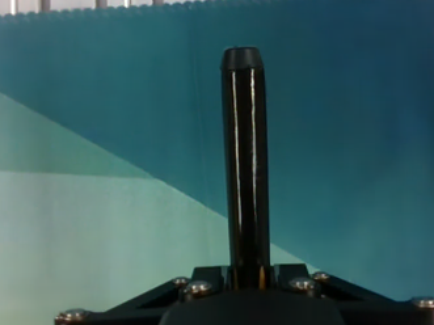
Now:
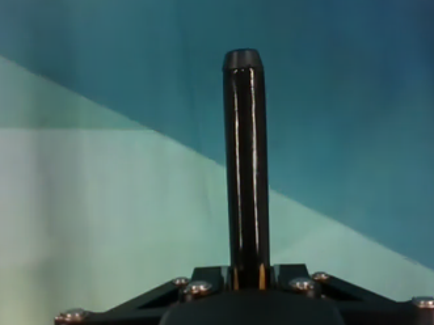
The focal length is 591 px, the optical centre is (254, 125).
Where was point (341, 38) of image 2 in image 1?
[343, 95]
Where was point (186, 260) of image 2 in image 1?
hidden
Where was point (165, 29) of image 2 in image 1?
[174, 80]
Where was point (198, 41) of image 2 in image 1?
[205, 92]
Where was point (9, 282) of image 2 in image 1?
out of view
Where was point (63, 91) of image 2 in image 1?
[72, 136]
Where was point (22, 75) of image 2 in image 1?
[34, 119]
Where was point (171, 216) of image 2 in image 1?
[169, 265]
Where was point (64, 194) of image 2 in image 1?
[65, 238]
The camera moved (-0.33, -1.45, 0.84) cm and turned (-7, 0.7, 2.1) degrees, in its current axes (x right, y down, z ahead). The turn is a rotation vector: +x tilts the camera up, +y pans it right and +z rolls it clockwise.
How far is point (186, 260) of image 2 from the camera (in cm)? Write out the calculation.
Same point in image 1: hidden, so can't triangulate
Depth by eye: about 39.5 cm
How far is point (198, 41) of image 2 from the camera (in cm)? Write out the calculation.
Same point in image 1: (205, 92)
Lens distortion: small
Corrected for the turn = (205, 92) rotated by (7, -0.7, -2.1) degrees = (194, 21)
Parallax in y = 21 - 41 = -20 px
Pixels from centre = 21 - 125 = -104 px
Depth = (focal length * move down - pixels from centre * move ahead) / parallax = (591 * (-1.45) - (-104) * 0.84) / (-20) = (-856.95 - (-87.36)) / (-20) = -769.59 / (-20) = 38.5 cm
